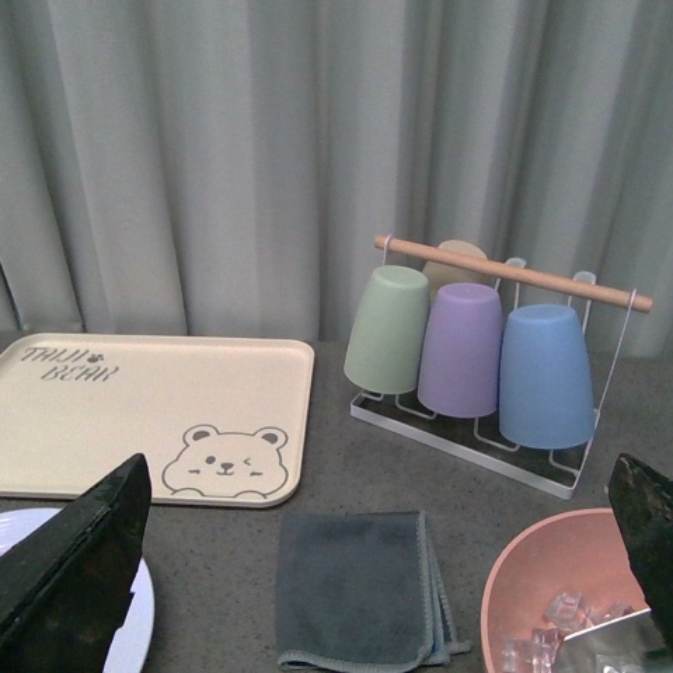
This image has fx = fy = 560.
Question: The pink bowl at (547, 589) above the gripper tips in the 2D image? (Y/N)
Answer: N.

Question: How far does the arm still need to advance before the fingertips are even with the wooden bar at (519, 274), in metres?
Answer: 0.395 m.

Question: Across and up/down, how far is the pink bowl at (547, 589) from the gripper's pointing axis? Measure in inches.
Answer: 5.5 in right, then 10.1 in down.

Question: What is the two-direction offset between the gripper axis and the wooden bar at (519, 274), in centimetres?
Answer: 16.8 cm right, then 12.9 cm down.

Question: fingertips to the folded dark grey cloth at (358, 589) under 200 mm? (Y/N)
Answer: N.

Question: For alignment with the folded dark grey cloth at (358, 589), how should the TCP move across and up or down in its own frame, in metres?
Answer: 0.017 m right, then 0.291 m down.

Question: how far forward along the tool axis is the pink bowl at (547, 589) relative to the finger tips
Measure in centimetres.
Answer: 16.2 cm.

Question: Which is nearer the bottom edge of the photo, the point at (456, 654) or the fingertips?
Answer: The point at (456, 654).

